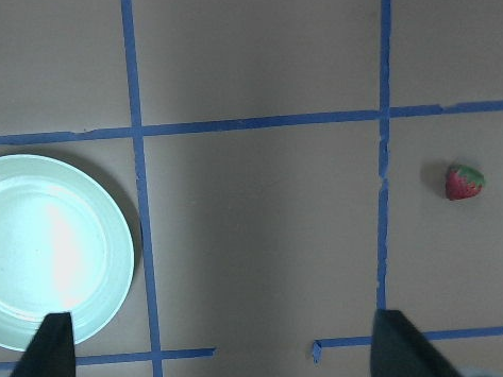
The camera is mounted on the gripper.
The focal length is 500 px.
If you had to point to where the plate at (x=30, y=241) isn't, would you point right or left of centre?
Answer:
Right.
If the plate at (x=30, y=241) were nudged toward the picture's centre line, which way would it travel, right or left?
Answer:
Right.
Swinging the camera right or left: which one points it more away from the strawberry at (x=465, y=181)?
Answer:
Left.
